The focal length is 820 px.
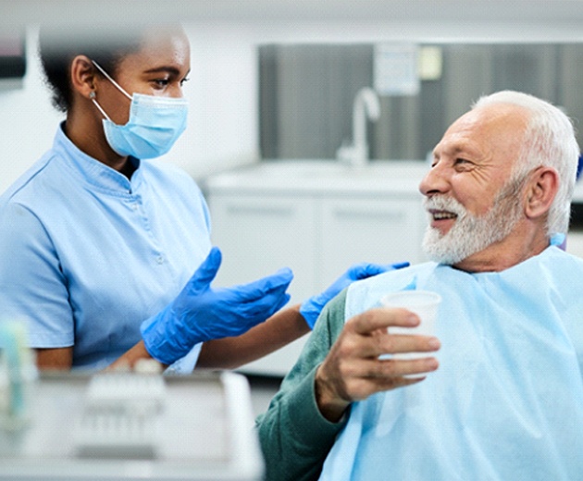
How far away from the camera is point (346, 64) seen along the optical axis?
435cm

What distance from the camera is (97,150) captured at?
5.57 feet

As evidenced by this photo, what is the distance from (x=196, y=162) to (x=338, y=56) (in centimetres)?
104

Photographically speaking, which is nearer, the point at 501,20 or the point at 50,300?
the point at 501,20

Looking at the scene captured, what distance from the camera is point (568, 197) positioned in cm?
170

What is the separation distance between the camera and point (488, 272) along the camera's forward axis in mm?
1646

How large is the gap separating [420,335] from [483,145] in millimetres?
614

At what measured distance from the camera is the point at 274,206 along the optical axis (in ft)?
12.5

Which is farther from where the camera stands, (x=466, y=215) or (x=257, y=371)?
(x=257, y=371)

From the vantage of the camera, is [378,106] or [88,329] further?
[378,106]

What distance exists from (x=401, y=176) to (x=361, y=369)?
3182 mm

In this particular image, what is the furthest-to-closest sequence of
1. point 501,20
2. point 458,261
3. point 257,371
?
point 257,371
point 458,261
point 501,20

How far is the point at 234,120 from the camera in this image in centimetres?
426

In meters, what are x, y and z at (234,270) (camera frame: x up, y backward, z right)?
(-0.14, -3.89, -0.27)

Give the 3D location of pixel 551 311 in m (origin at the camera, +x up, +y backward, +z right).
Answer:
(-0.13, -1.54, 0.49)

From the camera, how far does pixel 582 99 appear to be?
4.16 meters

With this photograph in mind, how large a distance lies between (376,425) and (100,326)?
571 mm

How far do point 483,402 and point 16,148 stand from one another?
1.68 meters

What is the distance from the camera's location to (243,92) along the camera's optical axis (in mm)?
4332

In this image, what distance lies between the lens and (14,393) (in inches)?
25.3

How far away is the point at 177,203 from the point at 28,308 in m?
0.50

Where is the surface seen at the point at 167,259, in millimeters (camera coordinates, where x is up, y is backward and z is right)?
(-41, -1759, -264)

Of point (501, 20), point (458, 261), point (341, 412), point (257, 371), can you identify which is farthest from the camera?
point (257, 371)
